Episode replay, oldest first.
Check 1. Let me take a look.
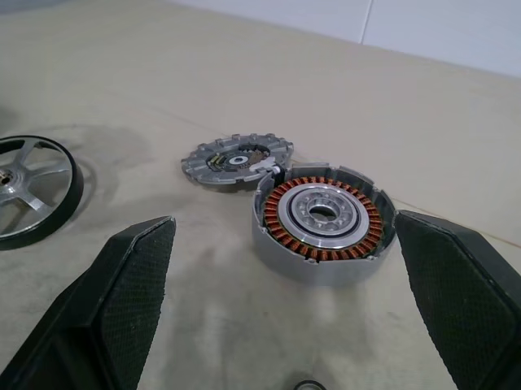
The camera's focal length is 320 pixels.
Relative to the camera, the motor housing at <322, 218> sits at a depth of 209 mm.
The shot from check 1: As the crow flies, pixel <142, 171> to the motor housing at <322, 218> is 147 mm.
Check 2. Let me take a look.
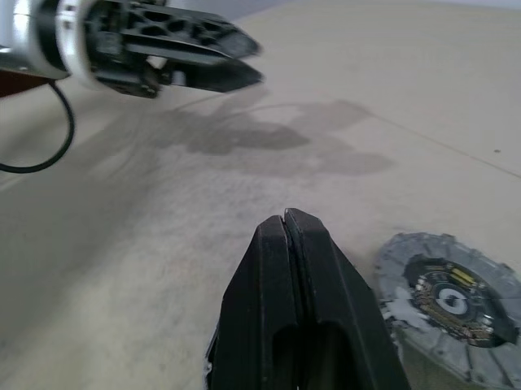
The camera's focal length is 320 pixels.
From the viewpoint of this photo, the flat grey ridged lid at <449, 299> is 152 mm away.
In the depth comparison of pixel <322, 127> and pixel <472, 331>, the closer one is pixel <472, 331>.
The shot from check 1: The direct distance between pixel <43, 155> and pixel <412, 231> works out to 268 mm.
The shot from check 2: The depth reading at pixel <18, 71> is 228 mm.
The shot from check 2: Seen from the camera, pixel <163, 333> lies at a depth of 191 mm.
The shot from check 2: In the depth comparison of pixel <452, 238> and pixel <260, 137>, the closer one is pixel <452, 238>.
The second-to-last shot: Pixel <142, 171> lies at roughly 255 mm from the camera.
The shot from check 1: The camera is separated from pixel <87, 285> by 63 mm.
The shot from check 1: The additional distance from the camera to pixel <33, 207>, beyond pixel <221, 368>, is 58 mm.
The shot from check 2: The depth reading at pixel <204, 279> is 215 mm.
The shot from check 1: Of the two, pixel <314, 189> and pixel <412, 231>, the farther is pixel <314, 189>.
